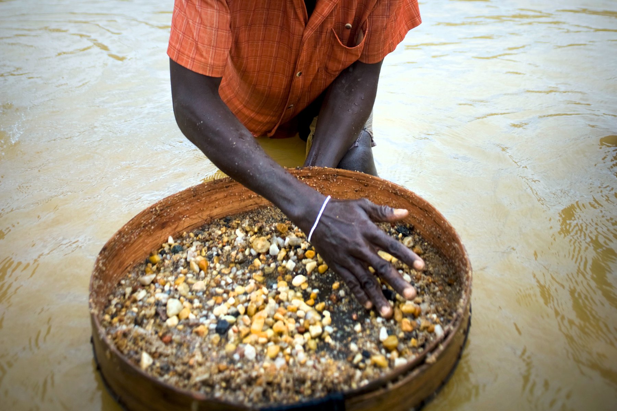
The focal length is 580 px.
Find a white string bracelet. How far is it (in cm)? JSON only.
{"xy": [318, 217], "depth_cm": 73.6}
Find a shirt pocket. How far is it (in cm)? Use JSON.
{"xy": [342, 50], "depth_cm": 96.2}
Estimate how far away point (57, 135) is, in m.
1.320
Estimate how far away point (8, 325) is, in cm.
82.1
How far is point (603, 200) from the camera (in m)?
1.085
